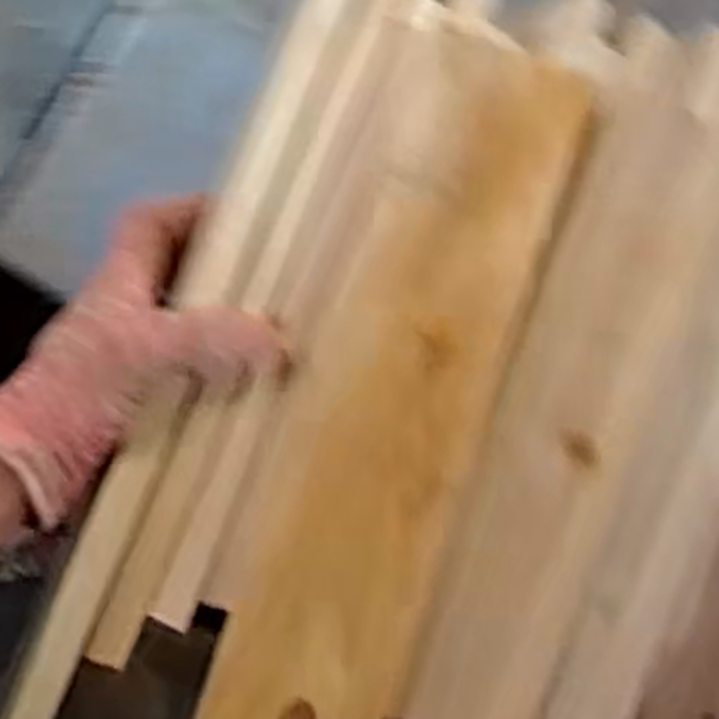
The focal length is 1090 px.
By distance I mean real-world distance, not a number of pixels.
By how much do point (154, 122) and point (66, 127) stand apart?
0.054 m

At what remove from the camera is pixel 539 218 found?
0.499 metres

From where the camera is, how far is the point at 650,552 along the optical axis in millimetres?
574

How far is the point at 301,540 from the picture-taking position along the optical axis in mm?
502

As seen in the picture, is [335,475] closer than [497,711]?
Yes

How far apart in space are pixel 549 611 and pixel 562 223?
0.188 meters

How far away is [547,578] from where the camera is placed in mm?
547

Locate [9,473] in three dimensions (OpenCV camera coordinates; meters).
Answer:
(-0.151, 0.049, 0.464)

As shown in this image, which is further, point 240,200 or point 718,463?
point 718,463

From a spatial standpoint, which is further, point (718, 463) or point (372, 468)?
point (718, 463)

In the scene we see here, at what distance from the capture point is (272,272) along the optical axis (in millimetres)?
496

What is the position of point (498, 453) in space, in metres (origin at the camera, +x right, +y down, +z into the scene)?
(0.062, 0.041, 0.513)

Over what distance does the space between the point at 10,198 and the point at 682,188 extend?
38.5 centimetres

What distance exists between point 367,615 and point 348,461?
0.068m

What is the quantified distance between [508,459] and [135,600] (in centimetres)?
18.1

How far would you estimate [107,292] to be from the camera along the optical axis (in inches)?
19.63

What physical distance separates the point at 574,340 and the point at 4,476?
0.872 feet

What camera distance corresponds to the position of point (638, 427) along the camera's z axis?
551 mm

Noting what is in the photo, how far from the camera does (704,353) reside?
570 mm

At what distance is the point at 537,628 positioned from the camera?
55.2 cm

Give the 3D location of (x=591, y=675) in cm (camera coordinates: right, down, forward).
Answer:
(11.3, 15.5, 57.6)
